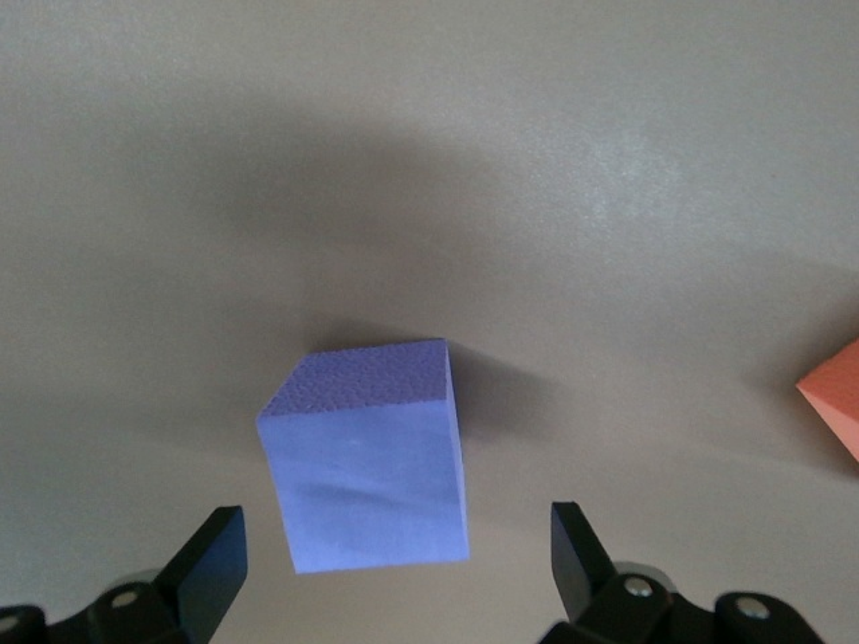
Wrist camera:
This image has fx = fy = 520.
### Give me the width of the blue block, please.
2.4 inches

